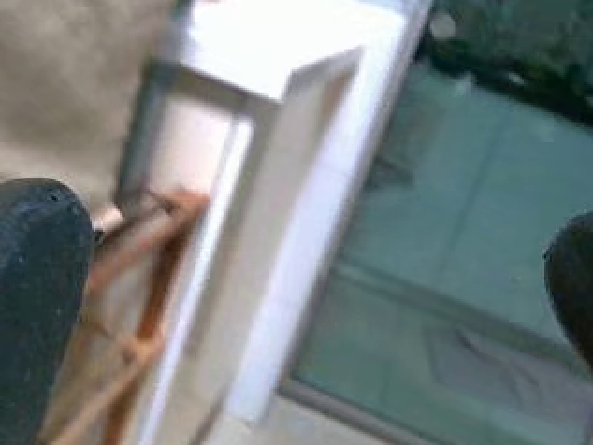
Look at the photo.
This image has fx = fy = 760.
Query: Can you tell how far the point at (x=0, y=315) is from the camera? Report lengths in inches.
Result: Estimated at 2.8in.
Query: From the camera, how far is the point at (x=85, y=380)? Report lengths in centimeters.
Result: That's 74.1cm.
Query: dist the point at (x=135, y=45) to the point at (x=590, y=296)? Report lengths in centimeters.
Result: About 45.6cm apart.
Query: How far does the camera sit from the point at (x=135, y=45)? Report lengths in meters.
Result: About 0.508m.
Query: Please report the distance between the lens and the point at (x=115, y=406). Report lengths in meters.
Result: Roughly 0.821m from the viewpoint.
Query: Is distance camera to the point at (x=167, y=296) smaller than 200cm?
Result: yes
